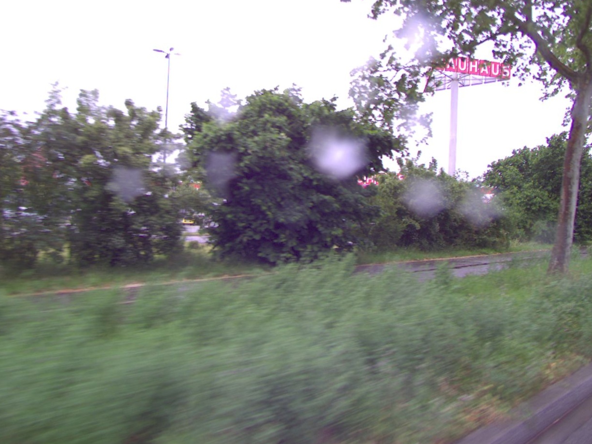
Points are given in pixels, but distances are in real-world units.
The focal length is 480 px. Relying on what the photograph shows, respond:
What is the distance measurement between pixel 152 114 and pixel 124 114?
831mm

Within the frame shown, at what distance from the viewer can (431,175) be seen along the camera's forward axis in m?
19.7

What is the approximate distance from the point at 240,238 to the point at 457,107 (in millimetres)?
54113

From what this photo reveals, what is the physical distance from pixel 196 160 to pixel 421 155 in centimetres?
950

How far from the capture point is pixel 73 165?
978 cm

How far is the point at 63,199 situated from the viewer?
438 inches

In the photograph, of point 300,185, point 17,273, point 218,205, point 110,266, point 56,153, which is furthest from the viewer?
point 300,185

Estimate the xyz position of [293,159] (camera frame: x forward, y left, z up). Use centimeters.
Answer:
(1334, 9, 168)

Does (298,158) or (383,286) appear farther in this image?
(298,158)

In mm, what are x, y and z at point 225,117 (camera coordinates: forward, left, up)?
(14483, 2155, 3081)

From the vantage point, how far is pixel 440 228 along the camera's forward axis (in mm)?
22235

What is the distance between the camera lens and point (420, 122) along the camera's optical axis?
13609 millimetres

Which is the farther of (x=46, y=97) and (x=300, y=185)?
(x=300, y=185)

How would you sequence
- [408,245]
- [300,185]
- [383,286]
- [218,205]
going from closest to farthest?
[383,286] → [218,205] → [300,185] → [408,245]

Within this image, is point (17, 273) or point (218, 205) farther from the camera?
point (218, 205)

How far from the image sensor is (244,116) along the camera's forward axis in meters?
13.6

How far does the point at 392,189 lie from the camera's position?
67.2 ft

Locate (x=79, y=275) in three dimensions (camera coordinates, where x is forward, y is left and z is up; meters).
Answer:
(9.82, 4.57, -1.08)

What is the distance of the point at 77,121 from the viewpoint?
1038 cm

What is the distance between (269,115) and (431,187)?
864 cm

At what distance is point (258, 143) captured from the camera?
37.6 feet

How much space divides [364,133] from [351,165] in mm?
2431

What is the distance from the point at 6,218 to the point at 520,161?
30.2 metres
